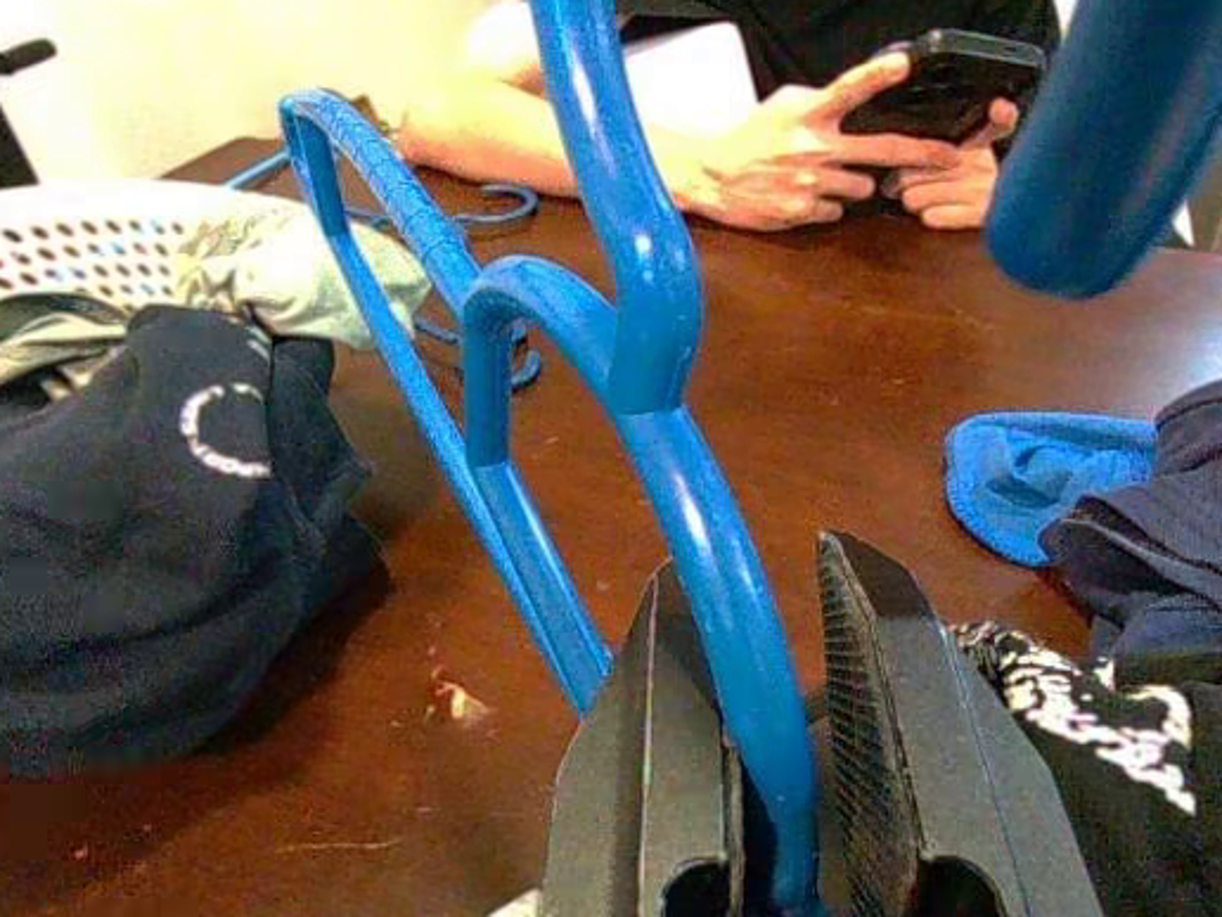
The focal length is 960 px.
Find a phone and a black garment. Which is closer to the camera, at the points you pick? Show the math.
Phone: pixel (962, 69), depth ≈ 50.6 cm
Black garment: pixel (140, 531), depth ≈ 27.0 cm
Depths: 27.0 < 50.6
Closer: black garment
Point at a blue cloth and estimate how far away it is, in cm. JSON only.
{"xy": [1019, 467], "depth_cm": 39.4}
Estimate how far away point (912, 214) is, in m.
0.61
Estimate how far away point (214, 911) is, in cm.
27.8
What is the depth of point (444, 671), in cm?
34.3
